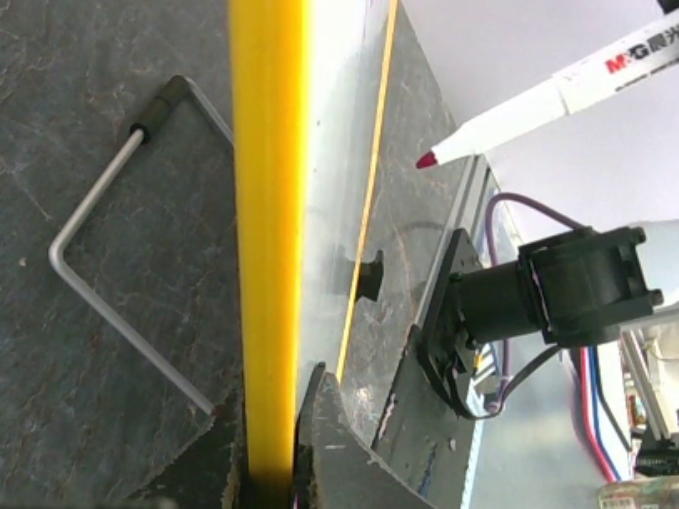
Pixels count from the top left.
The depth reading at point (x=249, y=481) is 0.090 metres.
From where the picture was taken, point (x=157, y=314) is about 0.274 metres away.
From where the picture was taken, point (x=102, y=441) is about 0.231 metres away.
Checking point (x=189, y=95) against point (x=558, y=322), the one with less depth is point (x=189, y=95).
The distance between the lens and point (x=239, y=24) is 0.056 metres.
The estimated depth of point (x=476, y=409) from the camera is 0.555 metres.
